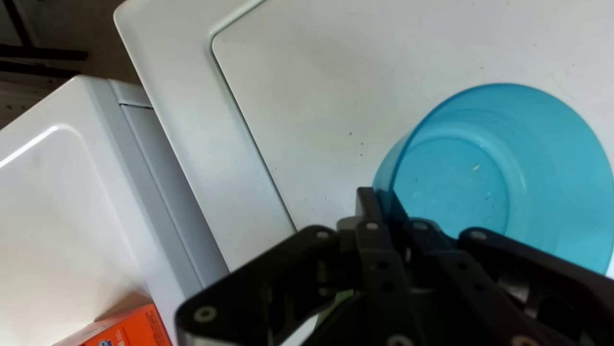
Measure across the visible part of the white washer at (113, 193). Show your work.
True span ≈ 27.9 cm
Opposite edges: (113, 81), (113, 309)
Span in the image = 309 − 81 = 228 px
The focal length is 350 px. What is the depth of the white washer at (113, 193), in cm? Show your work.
Distance from the camera = focal length × true span ÷ span in the image = 350 × 27.9 ÷ 228 = 42.8 cm
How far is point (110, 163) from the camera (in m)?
0.402
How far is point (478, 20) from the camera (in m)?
0.290
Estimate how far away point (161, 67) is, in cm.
37.6
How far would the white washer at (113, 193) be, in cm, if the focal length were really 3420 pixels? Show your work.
Distance from the camera = focal length × true span ÷ span in the image = 3420 × 27.9 ÷ 228 = 418.5 cm
